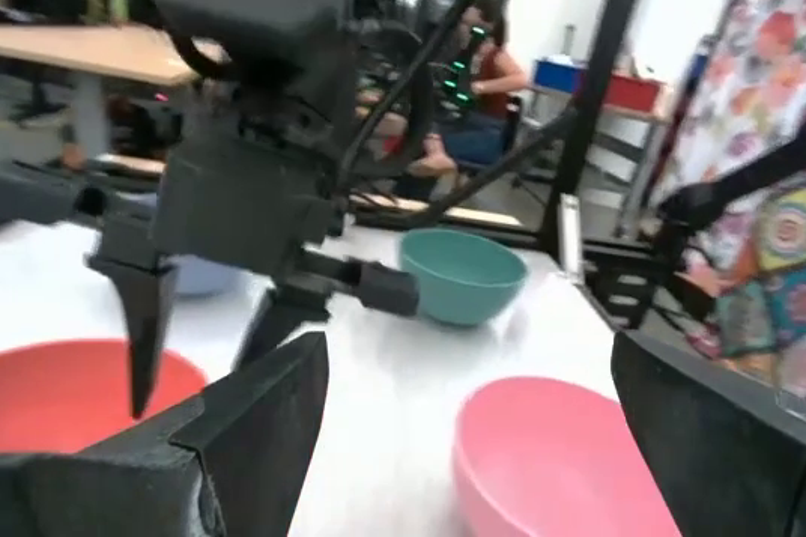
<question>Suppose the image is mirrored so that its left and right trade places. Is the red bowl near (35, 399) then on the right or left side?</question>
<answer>Right.</answer>
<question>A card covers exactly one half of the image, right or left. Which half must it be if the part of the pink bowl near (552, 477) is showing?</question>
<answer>Left.</answer>
